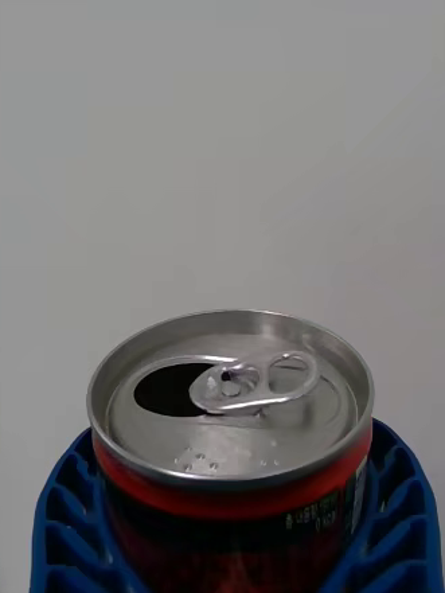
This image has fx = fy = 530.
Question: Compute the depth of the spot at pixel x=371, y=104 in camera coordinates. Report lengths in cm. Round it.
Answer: about 20 centimeters

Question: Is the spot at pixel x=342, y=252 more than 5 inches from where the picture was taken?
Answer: yes

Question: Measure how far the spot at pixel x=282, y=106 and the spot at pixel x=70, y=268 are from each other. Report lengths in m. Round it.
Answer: about 0.19 meters

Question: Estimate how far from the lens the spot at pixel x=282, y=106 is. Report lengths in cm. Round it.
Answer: about 22 centimeters

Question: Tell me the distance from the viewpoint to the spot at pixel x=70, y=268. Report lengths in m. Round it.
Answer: about 0.35 meters

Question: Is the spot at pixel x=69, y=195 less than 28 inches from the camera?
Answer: yes

